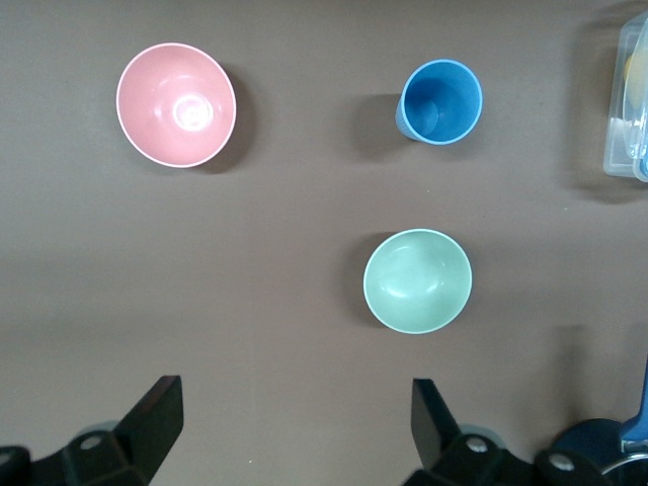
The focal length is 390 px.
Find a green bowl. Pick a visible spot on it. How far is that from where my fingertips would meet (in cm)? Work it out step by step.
Where the fingertips would meet: at (300, 387), depth ≈ 16.4 cm
Green bowl: at (417, 273), depth ≈ 53.7 cm
Ahead = object depth - fingertip depth = 53.7 - 16.4 = 37.3 cm
Right of the fingertips ≈ 13.6 cm
Down from the fingertips ≈ -2.0 cm
Straight-line distance = √(ahead² + right² + down²) = √(37.3² + 13.6² + (-2.0)²) = 39.8 cm
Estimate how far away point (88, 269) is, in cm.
53.3
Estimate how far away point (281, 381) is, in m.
0.570
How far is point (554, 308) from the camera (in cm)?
55.3
